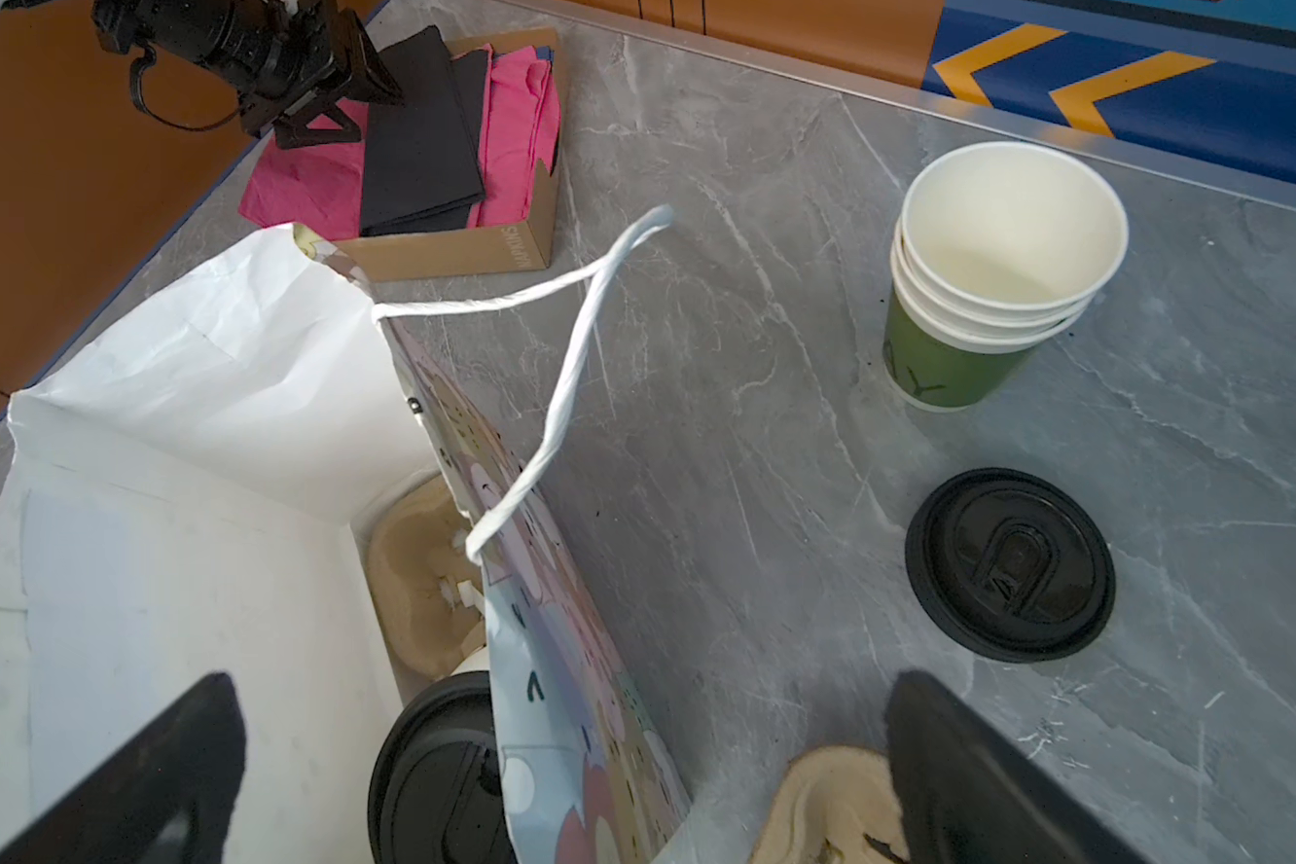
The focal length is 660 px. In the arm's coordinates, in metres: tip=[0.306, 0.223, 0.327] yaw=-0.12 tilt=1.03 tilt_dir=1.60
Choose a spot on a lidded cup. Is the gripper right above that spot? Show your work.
Lidded cup: pixel (450, 799)
Going straight down, the gripper lands at: (703, 752)
Error right in the picture ≈ -0.081 m
Error up in the picture ≈ -0.017 m
Picture right, in the arm's axes = (cos(yaw), sin(yaw)) = (cos(-0.12), sin(-0.12)) = (0.993, -0.120)
Picture up, in the arm's axes = (-sin(yaw), cos(yaw)) = (0.120, 0.993)
Move = error right · picture right + error up · picture up = -0.081 · (0.993, -0.120) + (-0.017) · (0.120, 0.993) = (-0.082, -0.007) m
New position = tip + move = (0.306, 0.223) + (-0.082, -0.007) = (0.224, 0.216) m
Length of the move = √((-0.082)² + (-0.007)²) = 0.082 m
Lined up (within 0.02 m)? 0.082 ≥ 0.02, so no
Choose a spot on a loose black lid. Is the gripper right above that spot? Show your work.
Loose black lid: pixel (1010, 565)
Going straight down, the gripper lands at: (703, 752)
Error right in the picture ≈ 0.162 m
Error up in the picture ≈ 0.076 m
Picture right, in the arm's axes = (cos(yaw), sin(yaw)) = (cos(-0.12), sin(-0.12)) = (0.993, -0.120)
Picture up, in the arm's axes = (-sin(yaw), cos(yaw)) = (0.120, 0.993)
Move = error right · picture right + error up · picture up = 0.162 · (0.993, -0.120) + 0.076 · (0.120, 0.993) = (0.170, 0.056) m
New position = tip + move = (0.306, 0.223) + (0.170, 0.056) = (0.476, 0.279) m
Length of the move = √(0.170² + 0.056²) = 0.179 m
Lined up (within 0.02 m)? 0.179 ≥ 0.02, so no
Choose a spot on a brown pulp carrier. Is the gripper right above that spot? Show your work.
Brown pulp carrier: pixel (431, 575)
Going straight down, the gripper lands at: (703, 752)
Error right in the picture ≈ -0.161 m
Error up in the picture ≈ 0.088 m
Picture right, in the arm's axes = (cos(yaw), sin(yaw)) = (cos(-0.12), sin(-0.12)) = (0.993, -0.120)
Picture up, in the arm's axes = (-sin(yaw), cos(yaw)) = (0.120, 0.993)
Move = error right · picture right + error up · picture up = -0.161 · (0.993, -0.120) + 0.088 · (0.120, 0.993) = (-0.149, 0.107) m
New position = tip + move = (0.306, 0.223) + (-0.149, 0.107) = (0.157, 0.330) m
Length of the move = √((-0.149)² + 0.107²) = 0.183 m
Lined up (within 0.02 m)? 0.183 ≥ 0.02, so no
